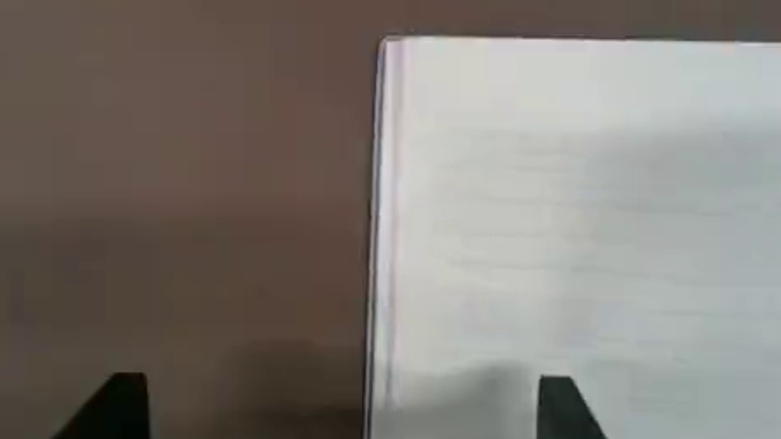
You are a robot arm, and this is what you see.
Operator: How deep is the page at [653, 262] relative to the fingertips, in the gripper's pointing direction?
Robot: 0.7 inches
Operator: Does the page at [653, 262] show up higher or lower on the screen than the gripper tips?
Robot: higher
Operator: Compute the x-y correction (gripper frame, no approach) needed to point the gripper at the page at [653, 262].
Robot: right by 3.0 inches; up by 1.0 inches
